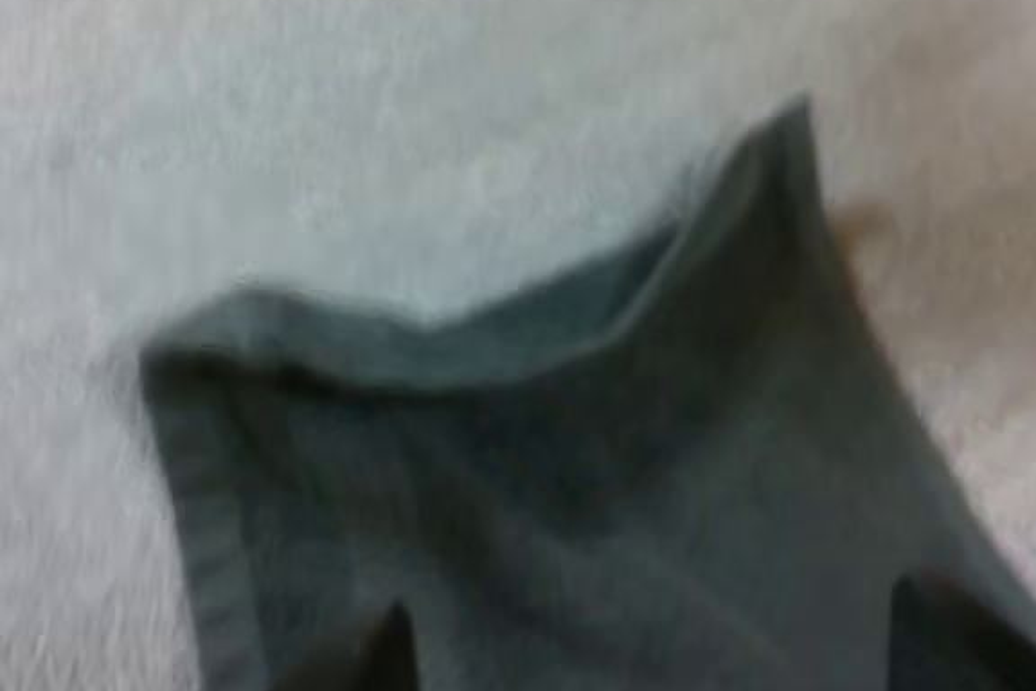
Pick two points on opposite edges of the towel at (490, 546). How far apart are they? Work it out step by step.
Physical span: about 24.5 cm
Edges: (198, 643), (912, 408)
Span in the image = sqrt((912 - 198)^2 + (643 - 408)^2) = 752 px
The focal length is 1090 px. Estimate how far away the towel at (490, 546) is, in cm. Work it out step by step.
Distance = focal length * physical span / span in the image = 1090 * 24.5 / 752 = 35.5 cm
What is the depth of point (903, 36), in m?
0.456
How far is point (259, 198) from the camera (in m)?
0.330
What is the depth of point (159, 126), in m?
0.325
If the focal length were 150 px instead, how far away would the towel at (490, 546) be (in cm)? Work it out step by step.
Distance = focal length * physical span / span in the image = 150 * 24.5 / 752 = 4.9 cm
